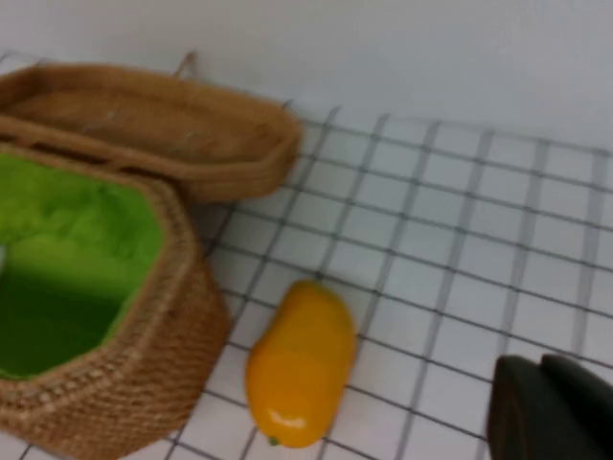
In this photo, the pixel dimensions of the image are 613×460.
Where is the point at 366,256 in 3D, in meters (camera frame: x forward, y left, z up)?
(0.435, -0.052, -0.015)

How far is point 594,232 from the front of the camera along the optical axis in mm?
432

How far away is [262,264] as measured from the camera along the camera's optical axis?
0.442 meters

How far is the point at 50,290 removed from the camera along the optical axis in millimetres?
451

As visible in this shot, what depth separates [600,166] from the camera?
1.502ft

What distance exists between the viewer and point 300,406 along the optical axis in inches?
13.65

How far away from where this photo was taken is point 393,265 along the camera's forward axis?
42.9 cm

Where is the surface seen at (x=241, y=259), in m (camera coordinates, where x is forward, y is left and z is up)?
(0.446, 0.044, -0.018)

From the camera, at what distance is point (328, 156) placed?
49.3cm

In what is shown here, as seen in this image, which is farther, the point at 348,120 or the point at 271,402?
the point at 348,120

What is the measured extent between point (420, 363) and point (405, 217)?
0.396ft

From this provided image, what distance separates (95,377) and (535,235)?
1.055 ft

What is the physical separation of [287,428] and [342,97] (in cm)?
29.5

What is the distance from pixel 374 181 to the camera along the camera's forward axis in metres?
0.475

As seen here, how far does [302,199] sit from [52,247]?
0.200 m

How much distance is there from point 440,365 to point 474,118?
8.46 inches

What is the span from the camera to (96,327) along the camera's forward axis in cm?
43.1

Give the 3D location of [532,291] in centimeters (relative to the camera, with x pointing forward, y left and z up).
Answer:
(40.9, -16.5, -3.9)

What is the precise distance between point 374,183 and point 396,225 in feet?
0.149

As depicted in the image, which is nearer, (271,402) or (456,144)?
(271,402)
